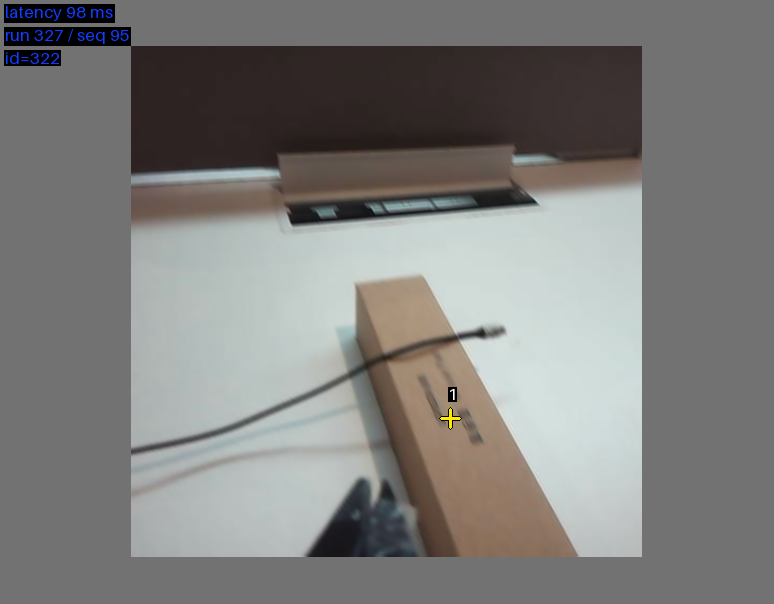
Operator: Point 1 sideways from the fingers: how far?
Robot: Right by 1.1 inches
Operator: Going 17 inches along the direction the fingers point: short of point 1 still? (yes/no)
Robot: No
